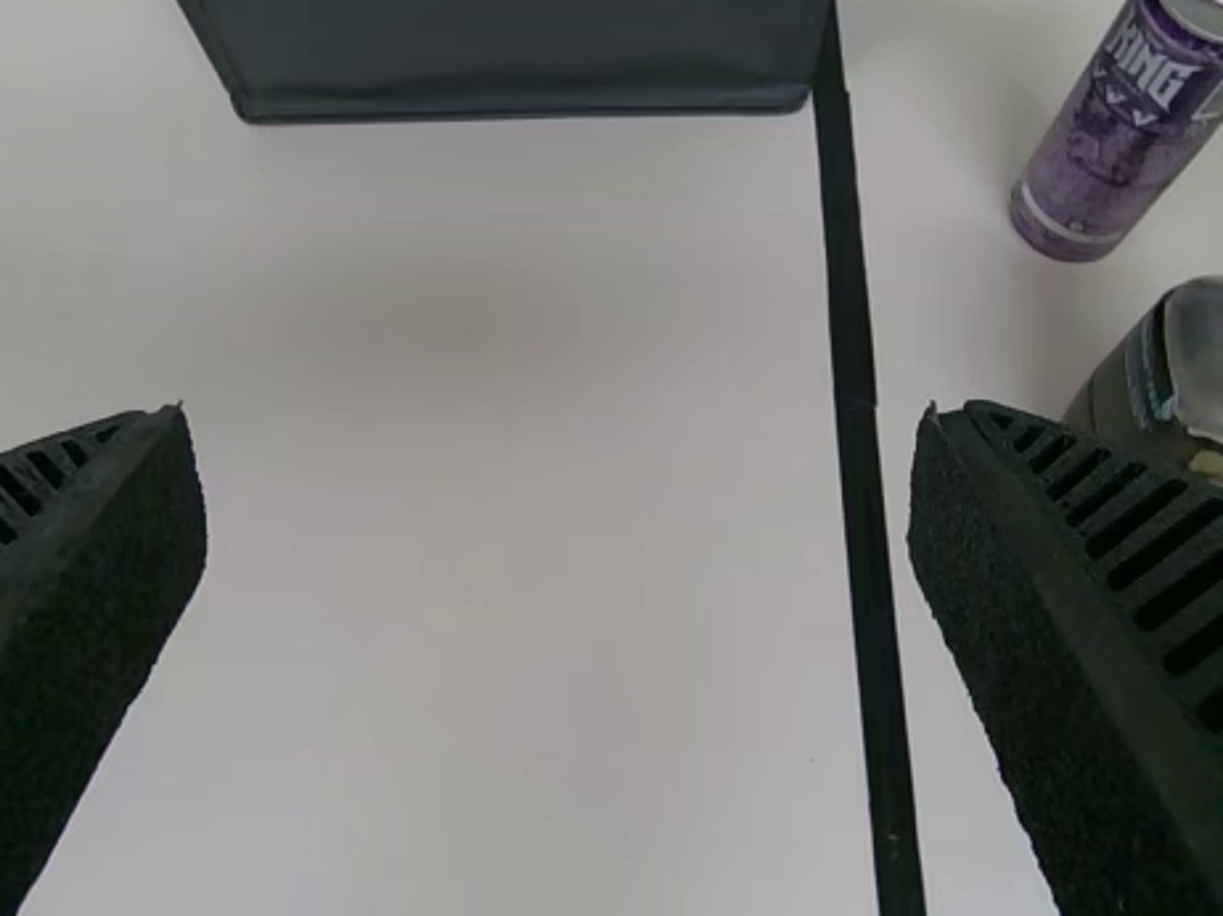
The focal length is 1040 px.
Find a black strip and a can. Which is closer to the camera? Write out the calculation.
Black strip: at (845, 250), depth ≈ 50.4 cm
Can: at (1208, 17), depth ≈ 37.5 cm
Comparison: 37.5 < 50.4
Closer: can
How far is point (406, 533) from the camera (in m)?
0.441
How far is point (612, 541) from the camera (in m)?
0.442
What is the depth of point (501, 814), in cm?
39.6
